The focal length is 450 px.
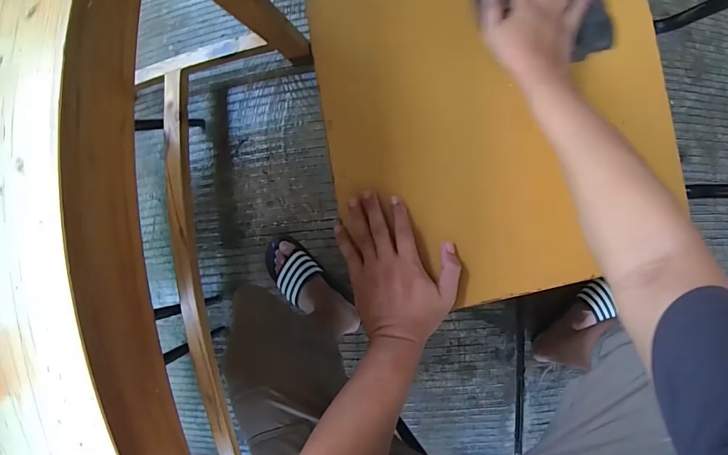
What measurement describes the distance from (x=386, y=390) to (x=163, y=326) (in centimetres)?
84.4

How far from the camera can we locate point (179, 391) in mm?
1067

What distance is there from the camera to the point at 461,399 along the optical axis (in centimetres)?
94.9

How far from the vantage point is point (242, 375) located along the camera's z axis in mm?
466

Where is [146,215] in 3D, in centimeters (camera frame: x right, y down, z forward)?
(-55.2, -4.5, 102.3)

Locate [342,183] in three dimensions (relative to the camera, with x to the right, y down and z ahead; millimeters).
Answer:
(-26, -52, 522)

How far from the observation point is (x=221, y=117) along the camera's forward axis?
999 millimetres

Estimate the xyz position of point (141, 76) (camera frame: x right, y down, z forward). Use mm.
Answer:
(-524, -354, 888)

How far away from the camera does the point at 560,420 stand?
0.480 meters

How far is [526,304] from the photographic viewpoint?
907 mm

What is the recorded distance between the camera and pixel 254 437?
0.451 metres

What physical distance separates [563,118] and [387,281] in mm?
250

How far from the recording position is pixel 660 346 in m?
0.231

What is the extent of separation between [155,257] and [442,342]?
2.446 ft

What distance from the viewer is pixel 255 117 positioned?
0.982 metres
